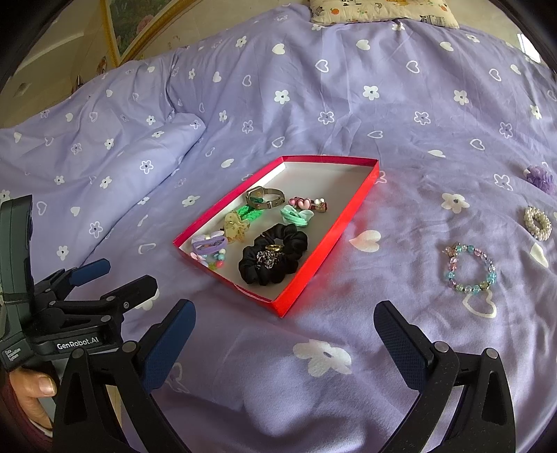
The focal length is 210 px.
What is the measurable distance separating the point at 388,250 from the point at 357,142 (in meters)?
0.299

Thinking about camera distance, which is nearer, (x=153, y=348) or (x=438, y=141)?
(x=153, y=348)

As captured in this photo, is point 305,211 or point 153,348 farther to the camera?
point 305,211

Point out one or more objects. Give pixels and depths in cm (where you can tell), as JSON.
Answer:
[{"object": "patterned pillow", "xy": [383, 10]}, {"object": "beaded bracelet", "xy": [469, 266]}, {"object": "pearl ring-shaped tie", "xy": [537, 223]}, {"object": "black scrunchie", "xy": [273, 254], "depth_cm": 23.1}, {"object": "red tray", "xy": [331, 240], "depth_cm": 22.0}]

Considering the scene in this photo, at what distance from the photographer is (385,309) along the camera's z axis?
3.56 inches

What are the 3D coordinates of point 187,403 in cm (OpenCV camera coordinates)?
(-7.5, 12.9, 11.9)

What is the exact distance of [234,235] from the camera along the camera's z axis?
28.7cm

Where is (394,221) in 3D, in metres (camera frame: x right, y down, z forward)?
(0.134, -0.021, 0.232)

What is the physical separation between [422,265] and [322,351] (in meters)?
0.130

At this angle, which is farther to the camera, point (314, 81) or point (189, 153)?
point (189, 153)

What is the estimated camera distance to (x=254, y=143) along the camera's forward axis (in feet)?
1.781

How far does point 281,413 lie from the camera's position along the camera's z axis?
0.317ft

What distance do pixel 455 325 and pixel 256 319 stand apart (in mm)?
166

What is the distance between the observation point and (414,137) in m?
0.349

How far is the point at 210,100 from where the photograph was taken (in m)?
0.608

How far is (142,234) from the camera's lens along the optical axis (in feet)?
1.260

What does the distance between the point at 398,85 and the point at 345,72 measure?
5.42 inches

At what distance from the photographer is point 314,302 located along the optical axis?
18.2 cm
